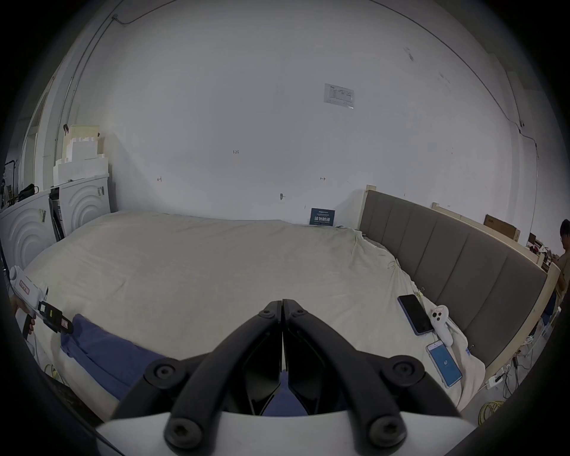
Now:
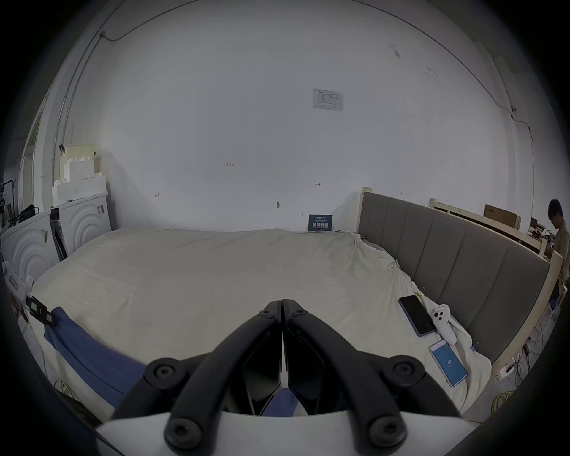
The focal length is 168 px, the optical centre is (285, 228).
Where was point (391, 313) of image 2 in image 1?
[391, 310]
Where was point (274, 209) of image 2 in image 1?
[276, 201]
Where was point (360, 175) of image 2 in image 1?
[365, 172]
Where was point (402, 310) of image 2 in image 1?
[401, 308]
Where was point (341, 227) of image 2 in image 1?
[342, 223]
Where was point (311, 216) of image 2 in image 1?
[313, 210]
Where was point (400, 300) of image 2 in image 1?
[399, 298]
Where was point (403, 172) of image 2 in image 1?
[407, 174]
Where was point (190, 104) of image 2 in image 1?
[199, 90]
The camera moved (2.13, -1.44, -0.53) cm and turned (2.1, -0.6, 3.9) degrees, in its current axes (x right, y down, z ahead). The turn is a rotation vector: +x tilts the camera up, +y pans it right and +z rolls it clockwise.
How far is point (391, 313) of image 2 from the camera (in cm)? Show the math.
In image 1: (391, 310)
Lens distortion: too large to triangulate
Estimated depth ≈ 40.8 cm
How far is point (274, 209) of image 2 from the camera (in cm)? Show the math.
In image 1: (276, 201)
Lens distortion: small
Without the rotation = (276, 201) rotated by (-2.1, 0.6, -3.9) degrees = (276, 208)
Disparity in x = 276 - 274 = 2 px, too small to triangulate
Estimated depth ≈ 116.7 cm
